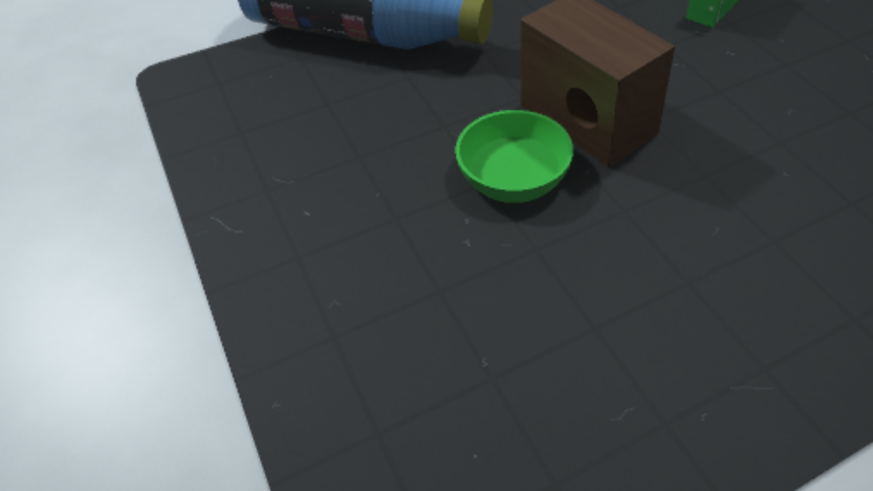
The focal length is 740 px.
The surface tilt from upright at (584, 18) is 90 deg.
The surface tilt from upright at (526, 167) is 90 deg.
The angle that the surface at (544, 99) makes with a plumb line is 0 deg.
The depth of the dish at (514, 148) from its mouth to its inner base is 1.4 cm.
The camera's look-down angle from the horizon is 50 deg.
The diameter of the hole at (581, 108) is 2.5 cm.
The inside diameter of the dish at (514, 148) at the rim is 6.0 cm.
